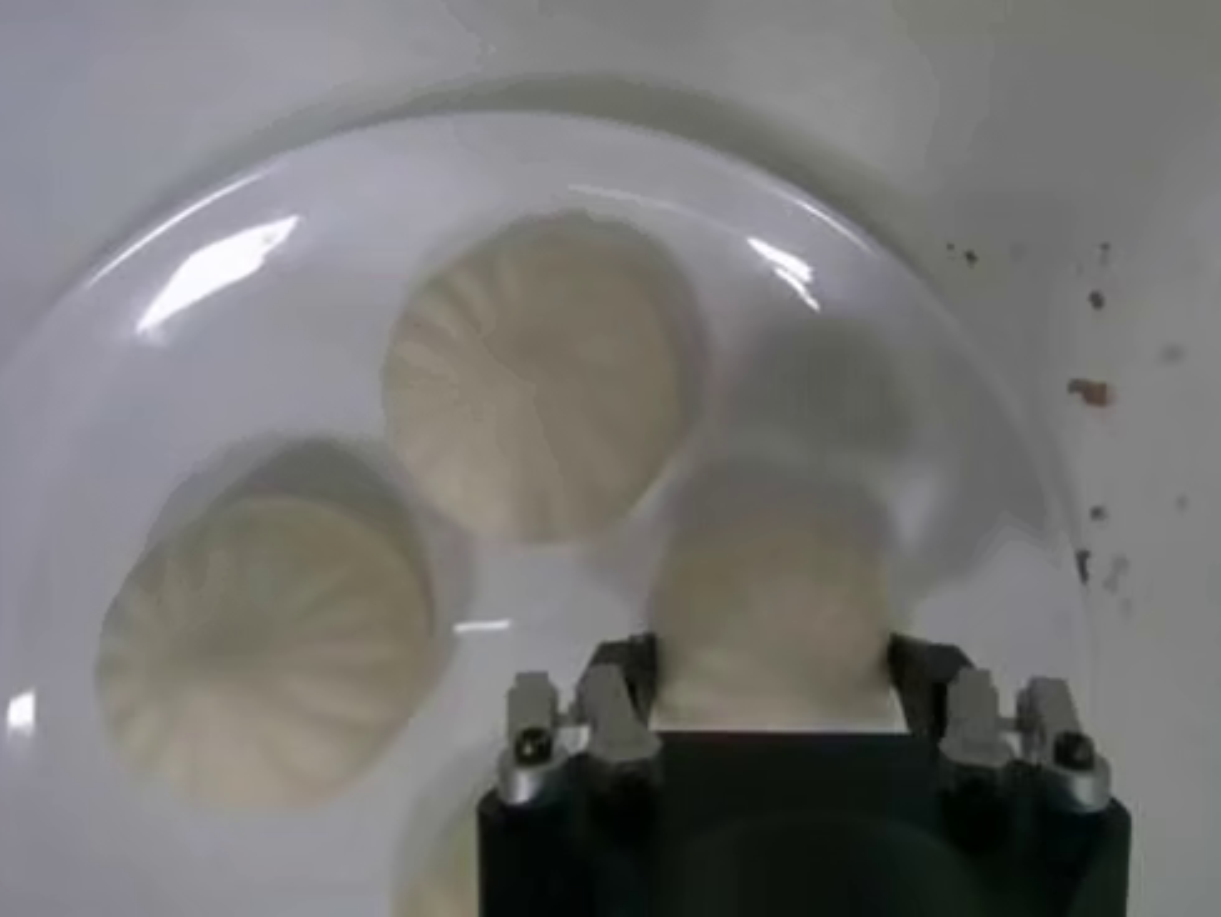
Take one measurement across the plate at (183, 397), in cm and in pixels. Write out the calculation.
Physical span ≈ 16.7 cm
Edge pixels: (321, 143), (500, 727)
Span in pixels = √((500 − 321)² + (727 − 143)²) = 611 px
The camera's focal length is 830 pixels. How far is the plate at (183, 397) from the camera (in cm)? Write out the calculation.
Distance from the camera = focal length × physical span ÷ span in pixels = 830 × 16.7 ÷ 611 = 22.7 cm
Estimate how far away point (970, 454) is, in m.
0.246
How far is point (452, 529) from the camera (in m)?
0.238
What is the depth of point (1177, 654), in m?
0.264
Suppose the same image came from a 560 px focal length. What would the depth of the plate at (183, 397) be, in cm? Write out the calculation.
Distance from the camera = focal length × physical span ÷ span in pixels = 560 × 16.7 ÷ 611 = 15.3 cm
